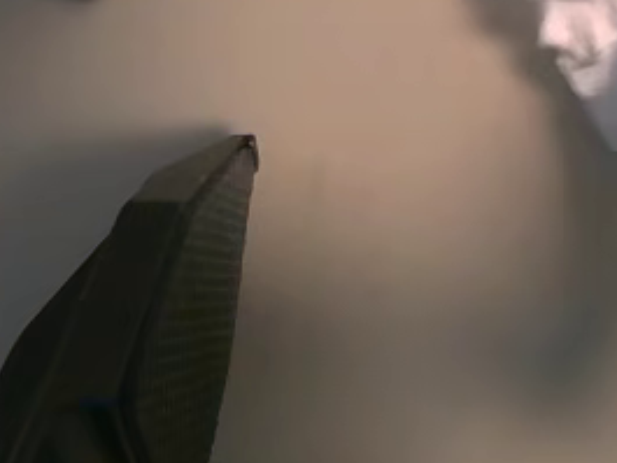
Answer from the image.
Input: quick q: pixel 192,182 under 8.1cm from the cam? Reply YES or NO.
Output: NO
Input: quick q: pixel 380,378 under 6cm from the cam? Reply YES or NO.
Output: NO
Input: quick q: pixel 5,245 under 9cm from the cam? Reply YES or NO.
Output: NO
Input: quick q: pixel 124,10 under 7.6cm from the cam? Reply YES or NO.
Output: NO
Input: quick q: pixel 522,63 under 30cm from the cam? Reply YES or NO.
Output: YES
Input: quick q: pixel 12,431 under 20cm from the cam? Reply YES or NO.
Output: YES
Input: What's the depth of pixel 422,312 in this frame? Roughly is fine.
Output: 14cm from the camera.
